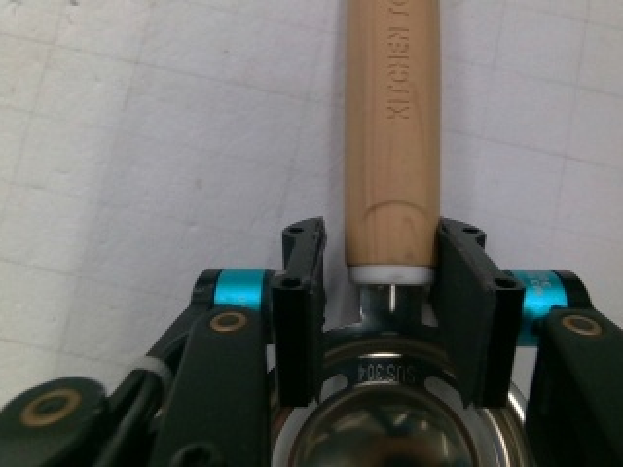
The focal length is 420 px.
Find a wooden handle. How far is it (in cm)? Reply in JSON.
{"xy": [392, 84], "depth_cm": 8.6}
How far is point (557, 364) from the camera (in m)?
0.063
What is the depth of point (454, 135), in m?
0.111
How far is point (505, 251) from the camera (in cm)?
10.8
